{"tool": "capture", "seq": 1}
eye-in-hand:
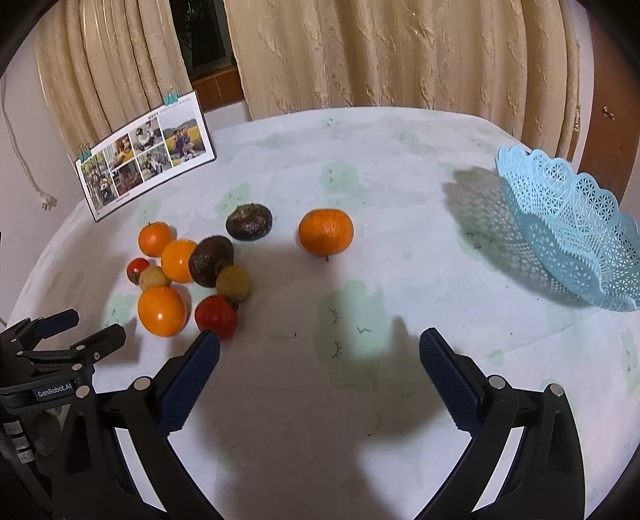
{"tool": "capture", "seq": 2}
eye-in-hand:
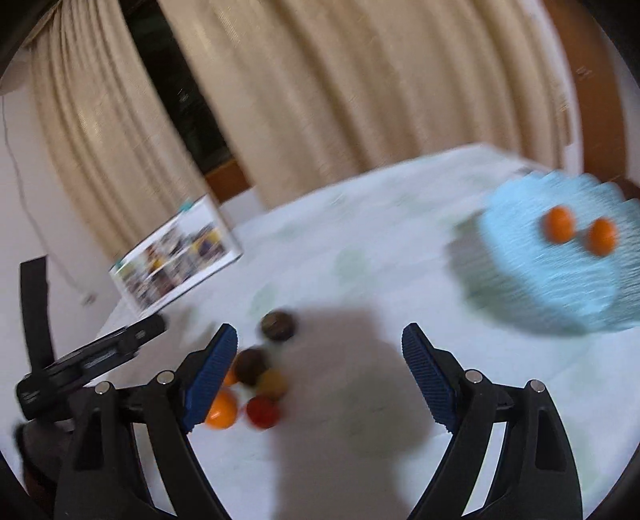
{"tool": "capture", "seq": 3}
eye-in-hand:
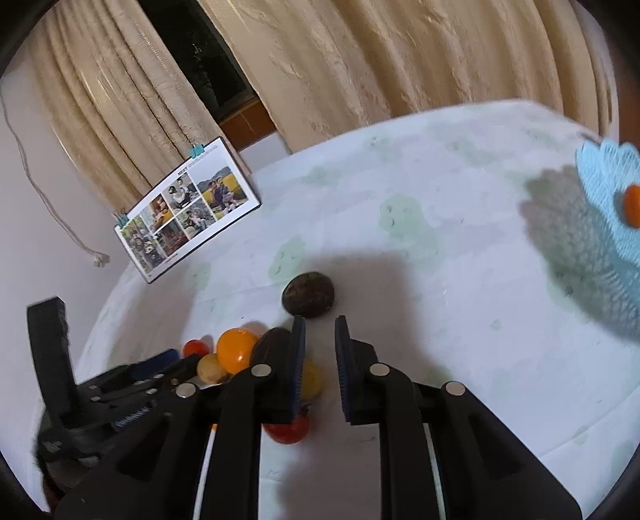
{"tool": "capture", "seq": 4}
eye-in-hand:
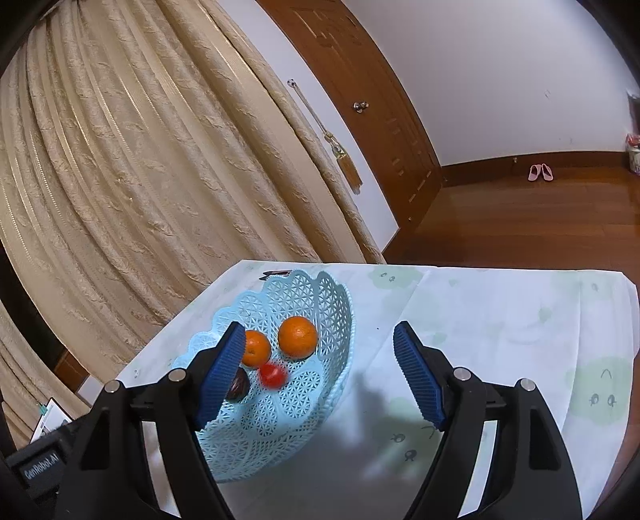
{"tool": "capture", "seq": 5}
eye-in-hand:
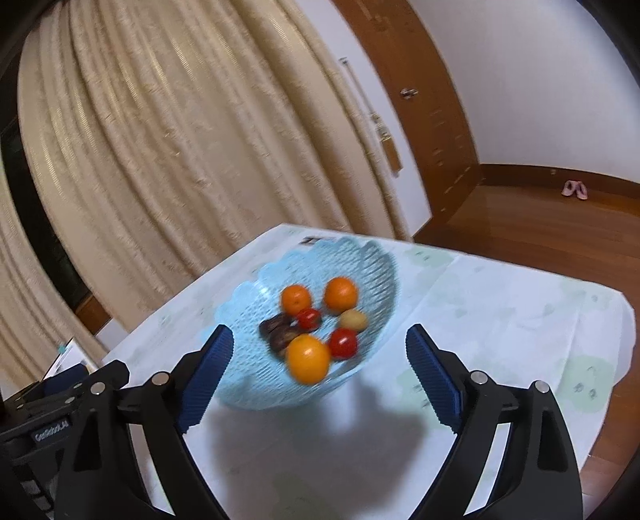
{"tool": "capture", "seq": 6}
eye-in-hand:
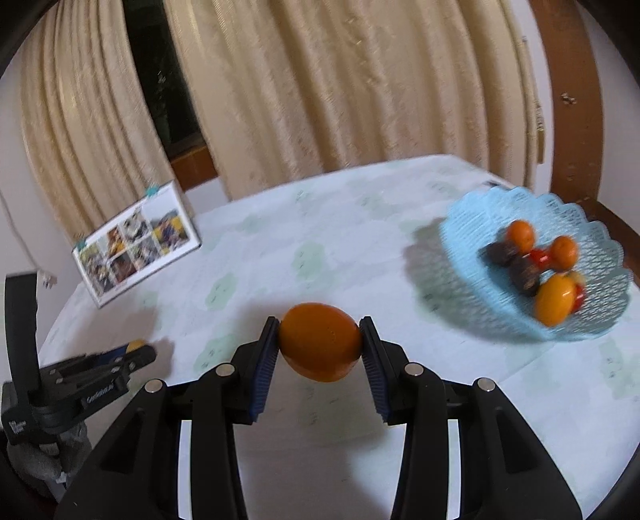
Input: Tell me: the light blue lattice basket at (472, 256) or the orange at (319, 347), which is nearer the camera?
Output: orange
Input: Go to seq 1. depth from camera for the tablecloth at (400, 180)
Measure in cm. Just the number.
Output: 24.9
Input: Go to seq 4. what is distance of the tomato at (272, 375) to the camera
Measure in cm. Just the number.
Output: 19.6
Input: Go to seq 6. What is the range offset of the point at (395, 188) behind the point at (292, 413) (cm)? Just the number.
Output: 25.9
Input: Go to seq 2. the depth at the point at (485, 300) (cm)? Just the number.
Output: 17.8
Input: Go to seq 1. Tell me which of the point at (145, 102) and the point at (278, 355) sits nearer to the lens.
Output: point at (278, 355)
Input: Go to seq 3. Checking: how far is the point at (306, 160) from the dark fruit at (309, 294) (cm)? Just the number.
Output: 31.9
